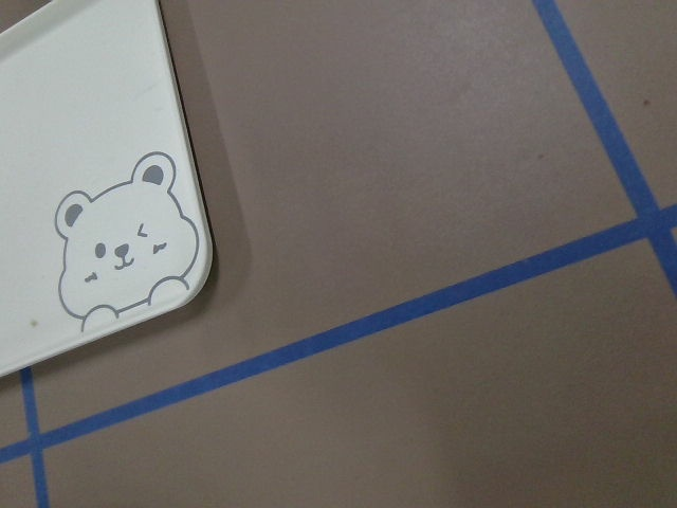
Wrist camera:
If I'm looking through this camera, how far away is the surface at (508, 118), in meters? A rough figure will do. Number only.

0.26

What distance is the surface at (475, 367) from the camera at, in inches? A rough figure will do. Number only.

10

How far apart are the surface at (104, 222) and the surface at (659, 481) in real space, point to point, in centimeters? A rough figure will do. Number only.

35

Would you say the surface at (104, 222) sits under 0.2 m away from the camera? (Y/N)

N

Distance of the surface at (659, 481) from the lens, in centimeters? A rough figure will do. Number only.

21

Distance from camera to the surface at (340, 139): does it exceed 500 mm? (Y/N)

N

